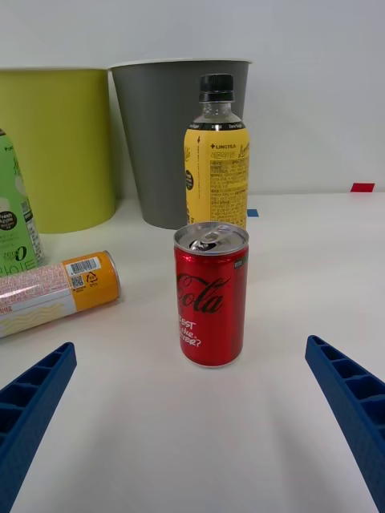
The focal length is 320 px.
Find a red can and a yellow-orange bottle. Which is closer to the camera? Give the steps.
Red can: at (212, 269), depth ≈ 20.1 cm
Yellow-orange bottle: at (216, 150), depth ≈ 27.5 cm
Compare the depths: 20.1 < 27.5
Answer: red can
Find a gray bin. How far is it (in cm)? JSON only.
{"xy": [156, 109], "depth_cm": 39.8}
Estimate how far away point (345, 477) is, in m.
0.176
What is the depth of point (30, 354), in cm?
26.6
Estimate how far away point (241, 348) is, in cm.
26.2
